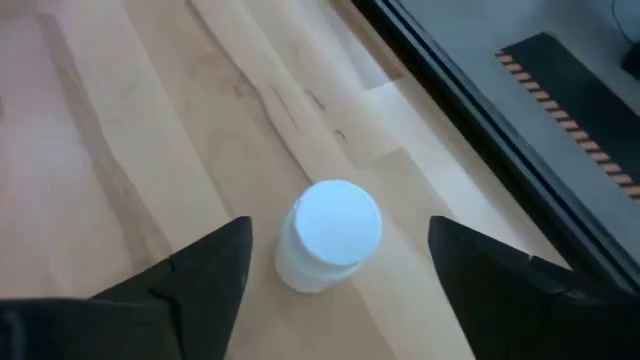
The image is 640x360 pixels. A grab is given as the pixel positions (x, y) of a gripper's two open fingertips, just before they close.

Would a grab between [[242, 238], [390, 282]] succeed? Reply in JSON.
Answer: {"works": true}

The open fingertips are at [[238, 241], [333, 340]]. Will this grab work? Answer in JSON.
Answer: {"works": false, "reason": "slips"}

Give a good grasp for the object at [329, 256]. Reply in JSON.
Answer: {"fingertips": [[276, 201], [372, 282]]}

